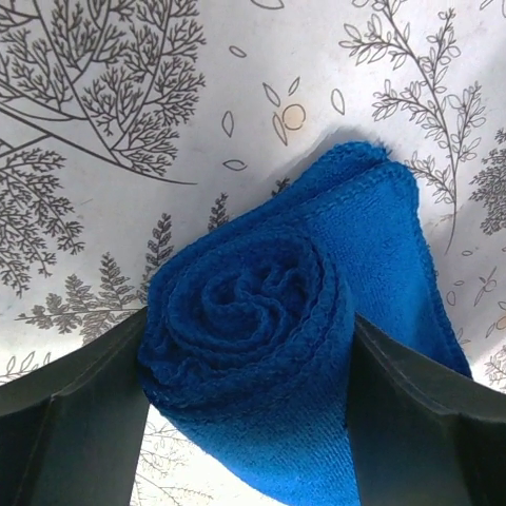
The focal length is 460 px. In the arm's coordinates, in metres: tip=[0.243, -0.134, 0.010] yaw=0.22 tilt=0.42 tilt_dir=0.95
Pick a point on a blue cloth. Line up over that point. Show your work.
Blue cloth: at (259, 292)
Going straight down, the gripper lands at: (246, 316)
Offset right in the picture ~ -0.001 m
Offset up in the picture ~ 0.023 m
Picture right, in the arm's axes = (cos(yaw), sin(yaw)) = (cos(0.22), sin(0.22)) = (0.976, 0.218)
Picture up, in the arm's axes = (-sin(yaw), cos(yaw)) = (-0.218, 0.976)
Move = offset right * picture right + offset up * picture up = -0.001 * (0.976, 0.218) + 0.023 * (-0.218, 0.976) = (-0.006, 0.022) m
Target = tip + move = (0.243, -0.134) + (-0.006, 0.022) = (0.237, -0.112) m
Length of the move = sqrt((-0.006)**2 + 0.022**2) = 0.023 m
Already lined up (within 0.02 m)? 0.023 >= 0.02, so no
